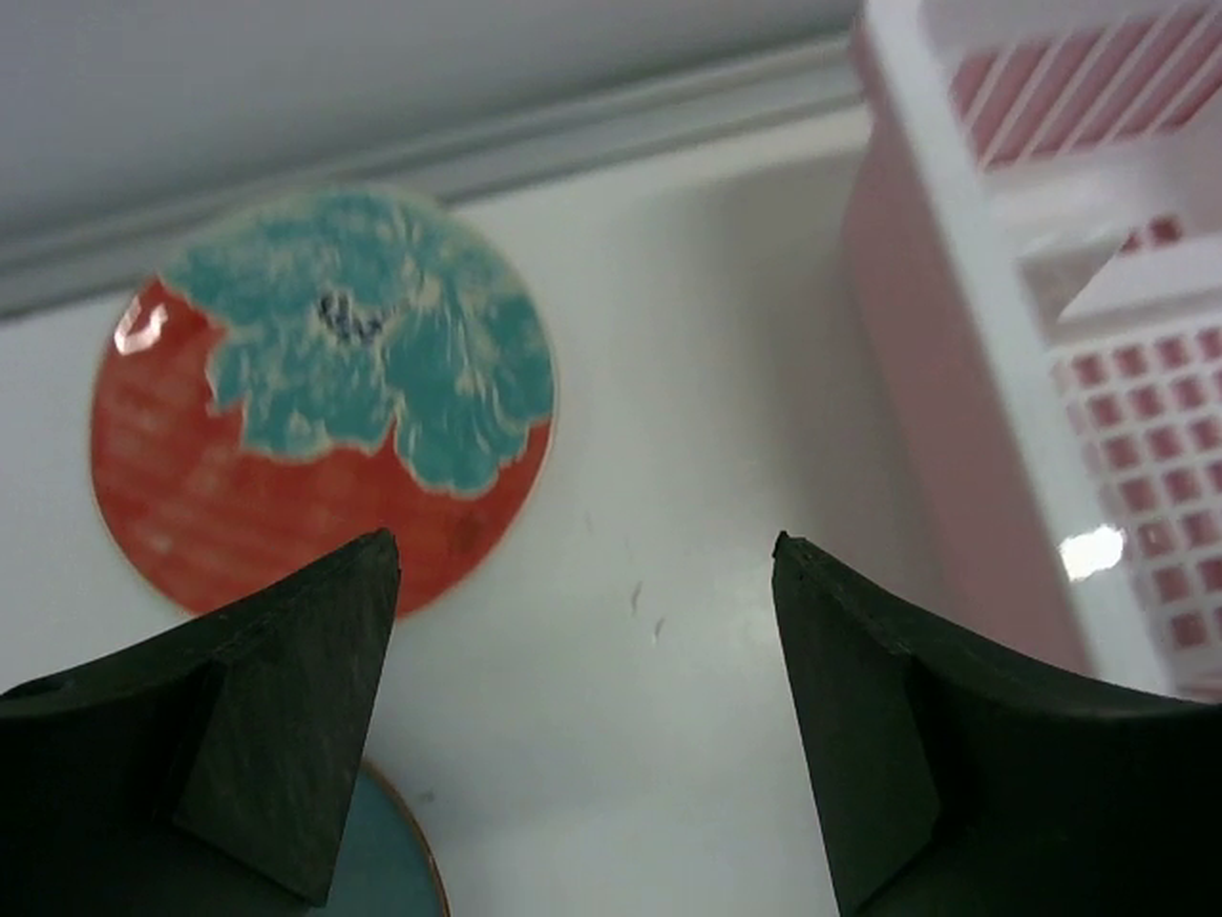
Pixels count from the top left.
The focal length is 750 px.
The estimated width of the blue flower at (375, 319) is 12.3 cm.
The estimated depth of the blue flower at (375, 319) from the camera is 36.0 cm.
